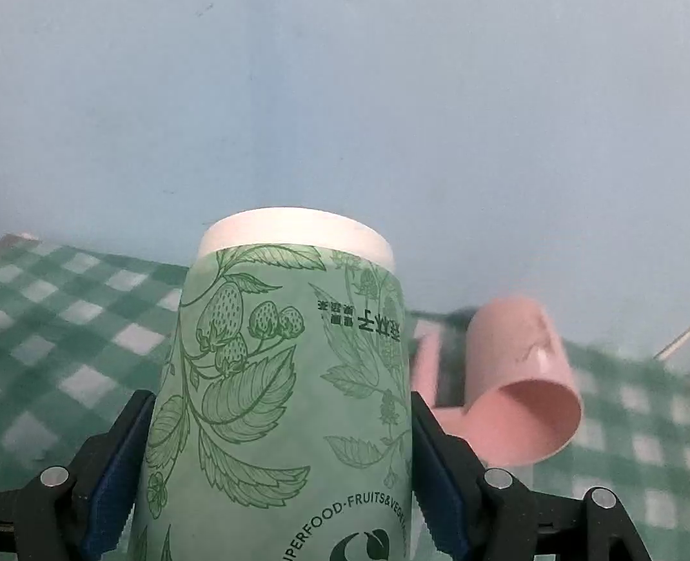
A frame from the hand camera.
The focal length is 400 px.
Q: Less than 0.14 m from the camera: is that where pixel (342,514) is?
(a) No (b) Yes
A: b
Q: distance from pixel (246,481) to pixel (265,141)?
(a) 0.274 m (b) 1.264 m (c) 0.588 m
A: a
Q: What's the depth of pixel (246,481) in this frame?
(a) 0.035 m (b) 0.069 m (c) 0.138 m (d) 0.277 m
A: b
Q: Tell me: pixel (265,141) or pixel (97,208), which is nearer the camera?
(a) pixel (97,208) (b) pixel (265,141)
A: b
